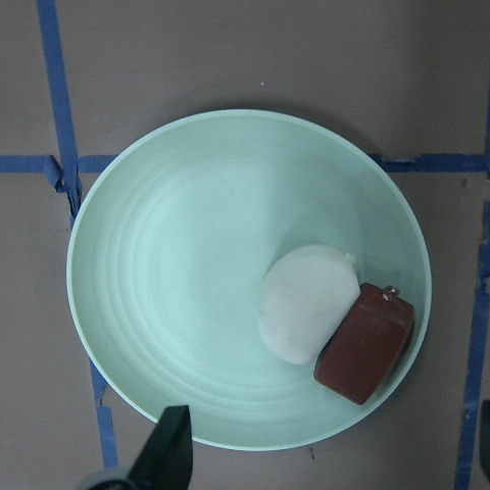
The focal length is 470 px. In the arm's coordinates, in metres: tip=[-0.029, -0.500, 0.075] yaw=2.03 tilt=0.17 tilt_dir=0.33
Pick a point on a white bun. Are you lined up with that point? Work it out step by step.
White bun: pixel (303, 301)
Where the gripper would land: (323, 304)
Gap right in the picture ≈ -0.011 m
Gap up in the picture ≈ 0.001 m
Picture right, in the arm's axes = (cos(yaw), sin(yaw)) = (cos(2.03), sin(2.03)) = (-0.443, 0.896)
Picture up, in the arm's axes = (-sin(yaw), cos(yaw)) = (-0.896, -0.443)
Move = gap right × picture right + gap up × picture up = -0.011 × (-0.443, 0.896) + 0.001 × (-0.896, -0.443) = (0.004, -0.010) m
Target = tip + move = (-0.029, -0.500) + (0.004, -0.010) = (-0.025, -0.510) m
Distance to move = √(0.004² + (-0.010)²) = 0.011 m
Lined up (within 0.02 m)? 0.011 < 0.02, so yes
